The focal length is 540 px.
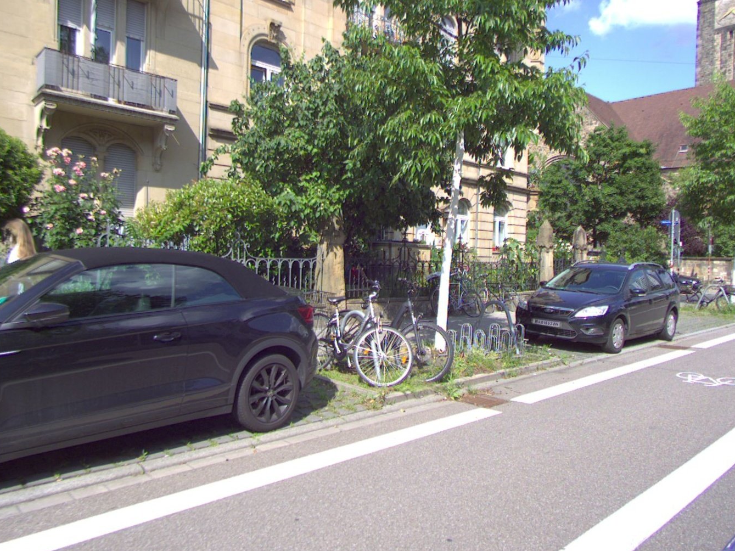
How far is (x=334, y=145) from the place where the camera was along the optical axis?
36.3 feet

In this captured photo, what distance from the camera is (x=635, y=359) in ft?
30.4

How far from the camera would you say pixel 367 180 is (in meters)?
10.00

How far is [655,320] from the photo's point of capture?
10.9 m

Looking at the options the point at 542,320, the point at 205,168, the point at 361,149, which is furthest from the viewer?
the point at 205,168

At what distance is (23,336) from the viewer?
128 inches

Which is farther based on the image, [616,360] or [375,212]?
[375,212]

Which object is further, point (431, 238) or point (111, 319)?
point (431, 238)

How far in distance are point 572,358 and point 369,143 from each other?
4605 millimetres

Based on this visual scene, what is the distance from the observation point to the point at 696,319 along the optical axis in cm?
1567

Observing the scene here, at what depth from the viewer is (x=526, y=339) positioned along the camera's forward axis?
10.6 meters

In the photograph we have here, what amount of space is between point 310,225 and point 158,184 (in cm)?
555

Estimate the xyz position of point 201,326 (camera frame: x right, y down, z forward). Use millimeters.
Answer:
(-1290, 378, 4130)

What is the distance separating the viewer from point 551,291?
10612mm

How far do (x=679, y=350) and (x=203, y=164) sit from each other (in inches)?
409

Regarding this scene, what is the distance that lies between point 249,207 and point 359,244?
779 cm

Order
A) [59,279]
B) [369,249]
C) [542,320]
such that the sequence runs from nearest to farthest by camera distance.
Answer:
[59,279], [542,320], [369,249]

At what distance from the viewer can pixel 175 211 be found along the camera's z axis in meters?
9.47

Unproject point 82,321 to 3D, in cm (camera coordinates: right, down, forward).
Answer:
(-194, 31, 357)

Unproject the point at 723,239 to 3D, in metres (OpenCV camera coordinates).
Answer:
(24.33, -2.46, 39.71)

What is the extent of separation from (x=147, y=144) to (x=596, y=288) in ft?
36.8

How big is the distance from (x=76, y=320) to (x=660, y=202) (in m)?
43.1

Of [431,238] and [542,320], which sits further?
[431,238]
